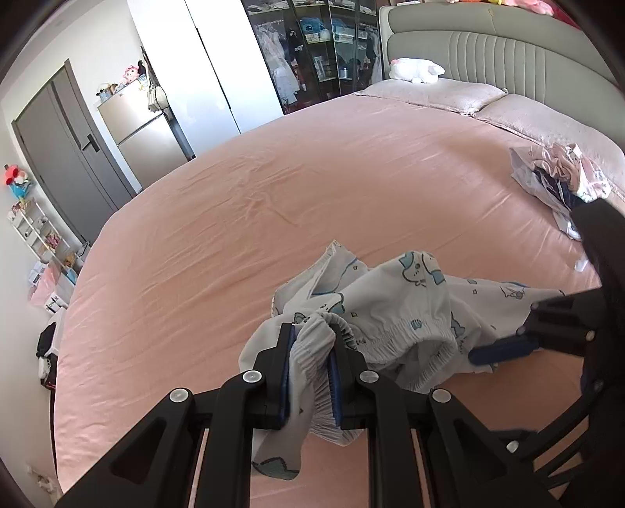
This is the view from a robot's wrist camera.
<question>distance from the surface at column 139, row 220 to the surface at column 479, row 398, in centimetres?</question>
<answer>They're about 90.4 cm apart.</answer>
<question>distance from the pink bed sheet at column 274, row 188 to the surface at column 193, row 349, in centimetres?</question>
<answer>They're about 36.2 cm apart.</answer>
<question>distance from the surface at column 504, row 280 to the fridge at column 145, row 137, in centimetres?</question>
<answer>They're about 206.7 cm apart.</answer>
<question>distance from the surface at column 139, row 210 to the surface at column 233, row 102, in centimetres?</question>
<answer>They're about 124.9 cm apart.</answer>
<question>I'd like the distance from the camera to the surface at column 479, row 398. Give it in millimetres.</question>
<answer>It's 156 mm away.</answer>
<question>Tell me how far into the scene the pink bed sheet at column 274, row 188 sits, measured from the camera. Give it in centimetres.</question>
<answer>Somewhere near 49.6 cm.</answer>
